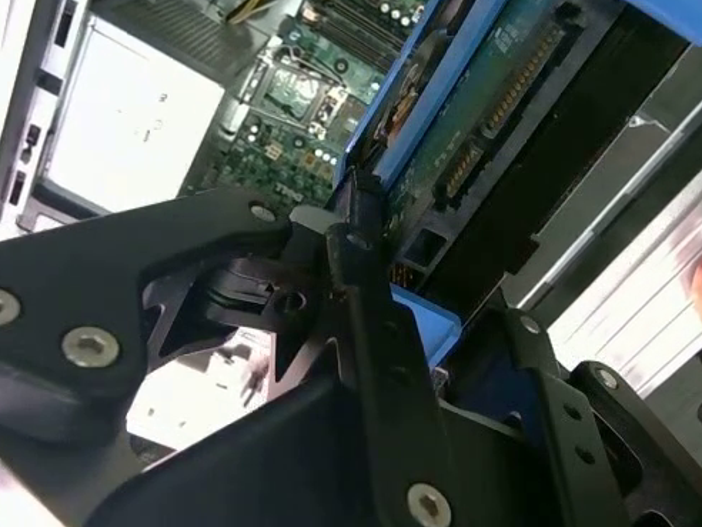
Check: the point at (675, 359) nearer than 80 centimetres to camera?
yes
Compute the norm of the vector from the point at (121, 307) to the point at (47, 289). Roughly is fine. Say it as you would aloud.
one centimetre
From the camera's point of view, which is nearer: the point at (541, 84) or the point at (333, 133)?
the point at (541, 84)
